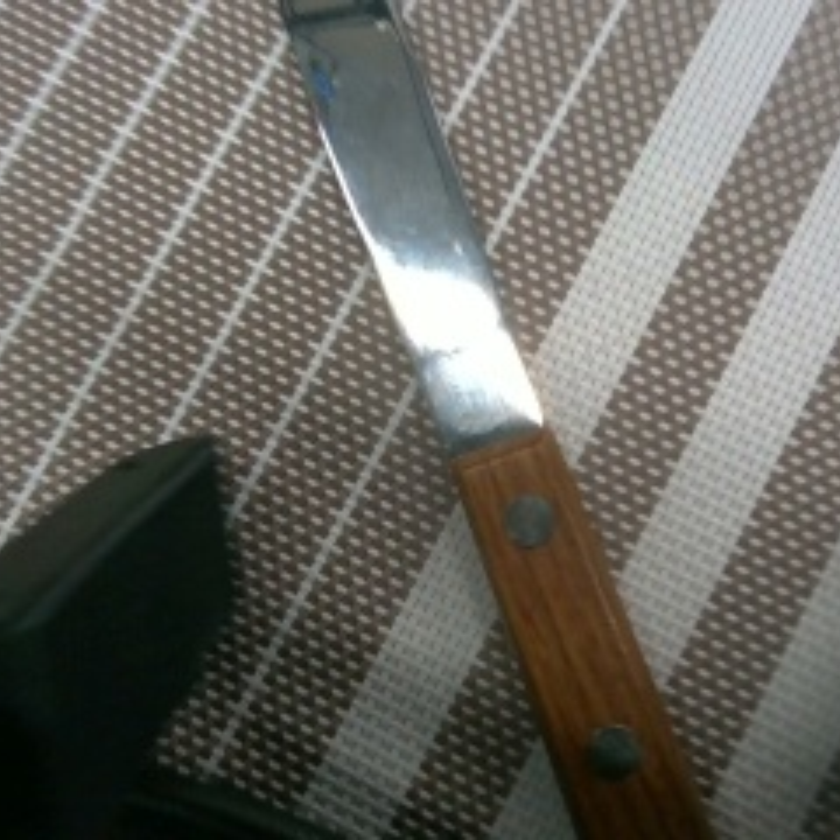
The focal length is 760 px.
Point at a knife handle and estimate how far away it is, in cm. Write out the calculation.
Pixel: (617, 761)
Edges: (524, 669), (632, 629)
Apparent size = sqrt((632 - 524)^2 + (669 - 629)^2) = 115 px
Physical size ≈ 1.2 cm
Depth = focal length * physical size / apparent size = 760 * 1.2 / 115 = 7.9 cm
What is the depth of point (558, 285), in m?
0.100
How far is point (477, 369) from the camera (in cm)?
9.4
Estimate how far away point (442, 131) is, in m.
0.102
